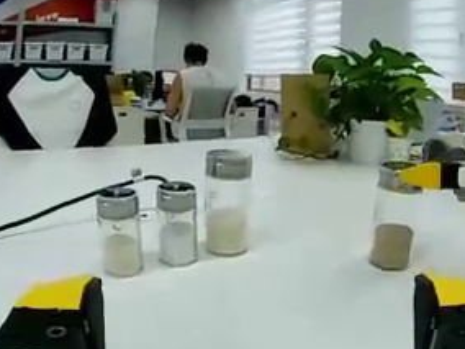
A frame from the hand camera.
**Judging sizes from this photo as if everything were the same distance away, would you overestimate or underestimate the size of the potted plant at pixel (379,84) relative to the seasoning bottle at pixel (226,164)?**
underestimate

**If the column index for the seasoning bottle at pixel (226,164) were accidentally copied from the potted plant at pixel (379,84), would it be too small or too large, with columns numbered left to right?**
too large

**If this photo were printed on thin paper and viewed through the back against a light, would the potted plant at pixel (379,84) appear to the left or right of the seasoning bottle at pixel (226,164)?**
left

**If depth is the z coordinate along the optical axis, pointing away from the lens, is the depth of the potted plant at pixel (379,84) higher than that of the seasoning bottle at pixel (226,164)?**
yes

